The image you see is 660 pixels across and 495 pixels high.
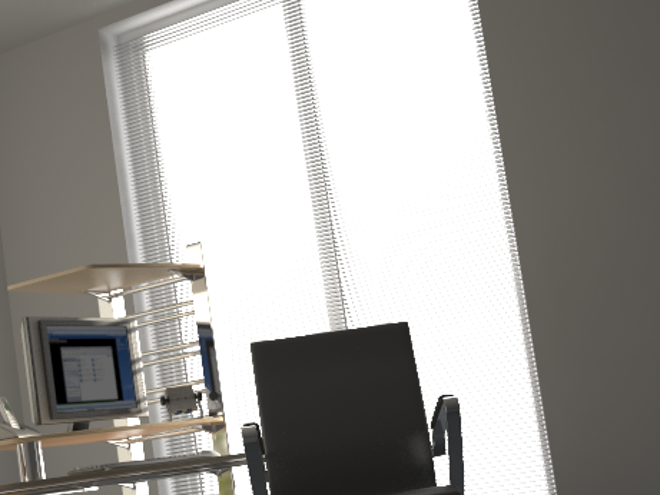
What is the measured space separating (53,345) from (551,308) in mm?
1924

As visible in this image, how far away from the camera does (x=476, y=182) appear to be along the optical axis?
5.31 metres

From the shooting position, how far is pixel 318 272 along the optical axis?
5831 mm

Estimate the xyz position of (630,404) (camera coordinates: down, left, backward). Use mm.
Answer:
(604, -1161, -4813)

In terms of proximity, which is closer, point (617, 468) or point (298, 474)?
point (298, 474)

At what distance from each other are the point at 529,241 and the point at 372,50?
4.08 feet

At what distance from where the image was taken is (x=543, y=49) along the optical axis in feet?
16.8

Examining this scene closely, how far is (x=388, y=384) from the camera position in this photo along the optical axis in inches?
148

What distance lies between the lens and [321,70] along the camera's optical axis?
19.0 feet

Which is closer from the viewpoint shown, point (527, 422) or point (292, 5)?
point (527, 422)

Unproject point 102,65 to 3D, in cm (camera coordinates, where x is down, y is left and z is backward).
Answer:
(-89, 110, -636)

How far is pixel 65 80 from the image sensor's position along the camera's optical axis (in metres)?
6.48

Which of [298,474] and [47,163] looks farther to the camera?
[47,163]

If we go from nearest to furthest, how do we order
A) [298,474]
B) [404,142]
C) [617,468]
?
1. [298,474]
2. [617,468]
3. [404,142]

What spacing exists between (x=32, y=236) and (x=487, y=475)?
269 centimetres

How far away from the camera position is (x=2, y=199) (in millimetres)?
6660

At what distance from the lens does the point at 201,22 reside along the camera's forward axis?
6261 mm

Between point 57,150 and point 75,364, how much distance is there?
218 cm

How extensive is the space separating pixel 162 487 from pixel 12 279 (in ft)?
4.54

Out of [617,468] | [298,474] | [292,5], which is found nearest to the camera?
[298,474]

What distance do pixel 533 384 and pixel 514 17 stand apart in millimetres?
1502

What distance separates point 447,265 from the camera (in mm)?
5488

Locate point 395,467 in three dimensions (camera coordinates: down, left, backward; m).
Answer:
(0.64, -0.19, -3.66)
